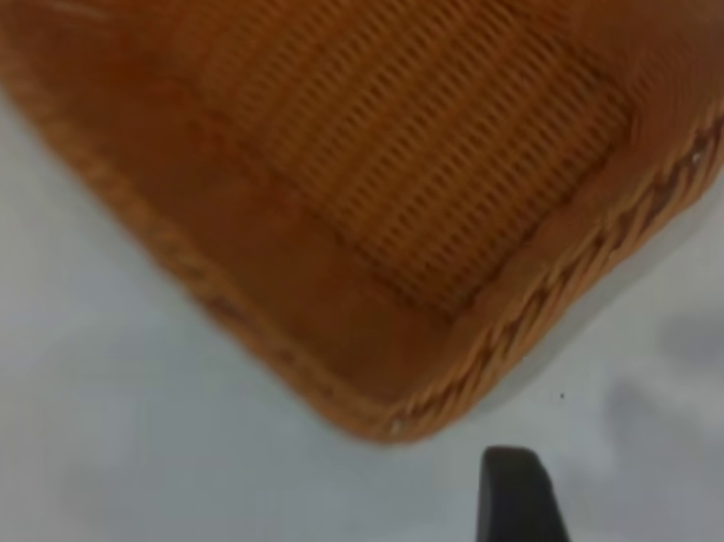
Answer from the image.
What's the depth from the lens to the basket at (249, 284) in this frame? 12.3 in.
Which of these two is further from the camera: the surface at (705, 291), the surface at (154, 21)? The surface at (154, 21).
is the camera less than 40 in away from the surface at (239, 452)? Yes.
